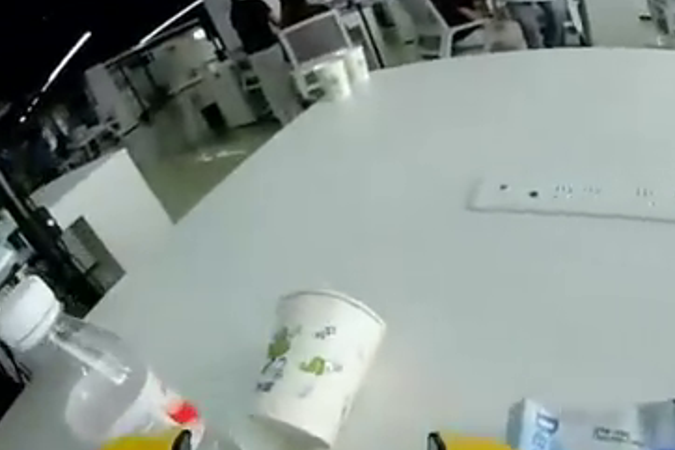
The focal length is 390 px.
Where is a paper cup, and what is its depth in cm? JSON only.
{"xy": [327, 337], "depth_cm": 21.7}
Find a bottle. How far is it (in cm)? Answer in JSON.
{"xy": [103, 368], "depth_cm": 15.4}
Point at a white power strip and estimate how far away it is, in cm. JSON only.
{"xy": [517, 196], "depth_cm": 32.6}
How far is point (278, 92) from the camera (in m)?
3.08
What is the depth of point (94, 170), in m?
1.67
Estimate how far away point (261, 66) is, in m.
2.97
